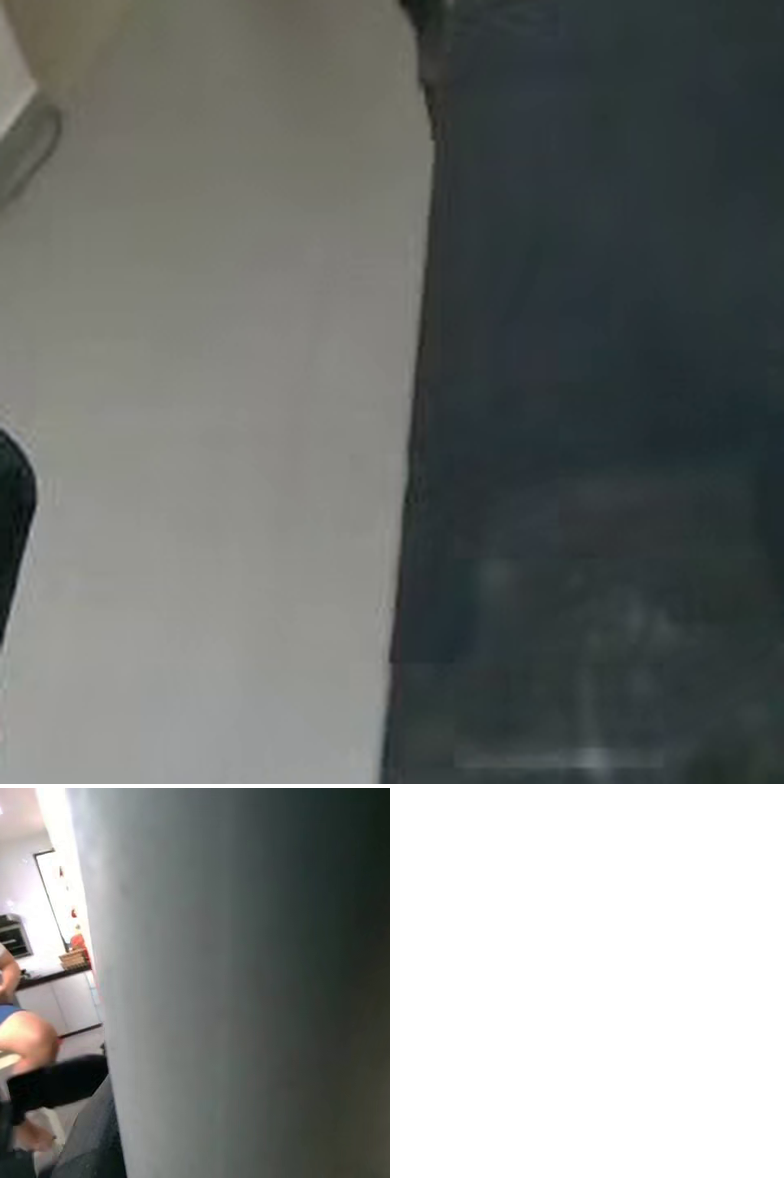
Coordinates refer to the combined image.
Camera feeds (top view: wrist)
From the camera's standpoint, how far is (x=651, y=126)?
1.256 feet

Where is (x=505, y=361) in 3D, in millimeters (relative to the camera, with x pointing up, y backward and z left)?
(7, -318, -27)

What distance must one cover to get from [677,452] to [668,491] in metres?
0.011

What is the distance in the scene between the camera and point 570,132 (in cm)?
39.3

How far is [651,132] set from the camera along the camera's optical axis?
0.379 meters

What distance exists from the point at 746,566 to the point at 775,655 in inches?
0.80

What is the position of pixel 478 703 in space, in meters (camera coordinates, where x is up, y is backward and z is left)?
(-0.056, -0.244, -0.016)

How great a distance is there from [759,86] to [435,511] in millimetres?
179

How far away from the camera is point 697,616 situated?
247 mm

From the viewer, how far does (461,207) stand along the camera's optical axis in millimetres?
379

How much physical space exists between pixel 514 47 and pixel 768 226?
15.3cm

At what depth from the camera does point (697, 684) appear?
0.237 meters

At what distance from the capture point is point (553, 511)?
27.6cm

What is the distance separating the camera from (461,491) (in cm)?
28.7

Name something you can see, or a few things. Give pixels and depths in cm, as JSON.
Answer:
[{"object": "black mat", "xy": [707, 265], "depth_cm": 32.2}]
